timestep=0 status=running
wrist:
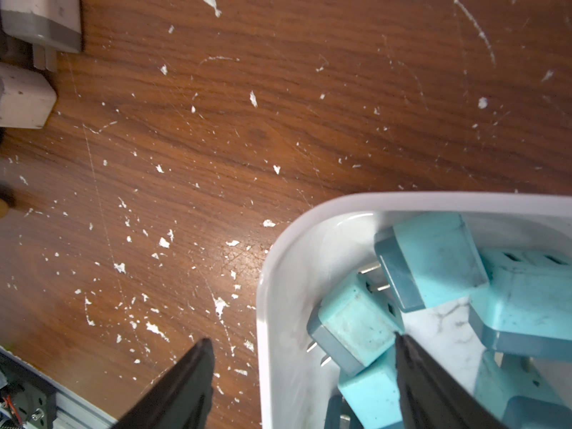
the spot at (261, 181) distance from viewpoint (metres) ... 0.169
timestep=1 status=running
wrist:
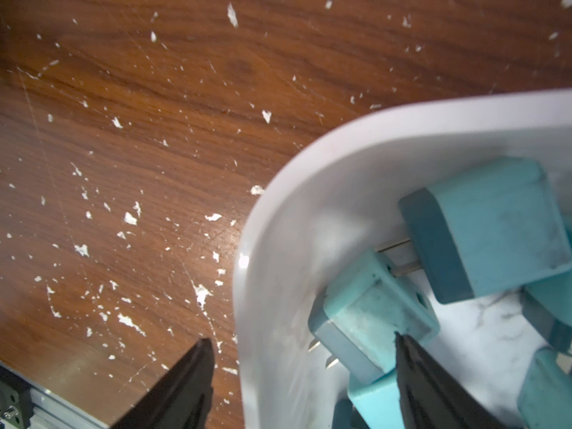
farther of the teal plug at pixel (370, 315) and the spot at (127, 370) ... spot at (127, 370)
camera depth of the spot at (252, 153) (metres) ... 0.130
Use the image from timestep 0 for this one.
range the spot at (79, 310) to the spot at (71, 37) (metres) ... 0.237
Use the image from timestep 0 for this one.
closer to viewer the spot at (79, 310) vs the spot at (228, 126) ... spot at (228, 126)
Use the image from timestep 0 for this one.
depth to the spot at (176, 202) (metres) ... 0.193
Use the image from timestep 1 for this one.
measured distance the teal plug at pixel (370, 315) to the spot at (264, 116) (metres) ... 0.101
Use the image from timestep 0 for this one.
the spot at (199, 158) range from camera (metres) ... 0.179
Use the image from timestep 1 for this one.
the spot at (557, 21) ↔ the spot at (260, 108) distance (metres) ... 0.118
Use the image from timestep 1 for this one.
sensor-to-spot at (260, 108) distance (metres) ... 0.123
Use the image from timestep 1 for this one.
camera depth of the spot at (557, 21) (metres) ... 0.085
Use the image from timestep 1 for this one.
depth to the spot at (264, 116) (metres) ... 0.123
